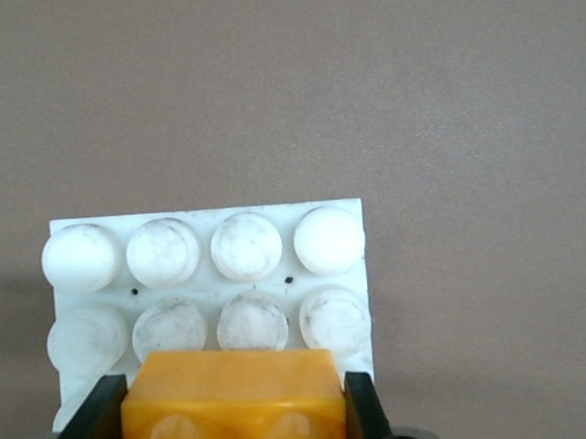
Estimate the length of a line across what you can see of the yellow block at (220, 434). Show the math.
Physical size: about 5.9 cm
Edges: (123, 434), (346, 434)
Apparent size = 346 - 123 = 223 px
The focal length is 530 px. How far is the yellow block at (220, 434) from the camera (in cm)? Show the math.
Depth = focal length * physical size / apparent size = 530 * 5.9 / 223 = 14.0 cm
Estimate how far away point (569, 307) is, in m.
0.223
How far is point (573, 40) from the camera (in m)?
0.226
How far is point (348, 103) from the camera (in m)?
0.223
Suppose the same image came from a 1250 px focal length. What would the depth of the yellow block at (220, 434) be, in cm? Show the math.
Depth = focal length * physical size / apparent size = 1250 * 5.9 / 223 = 33.1 cm
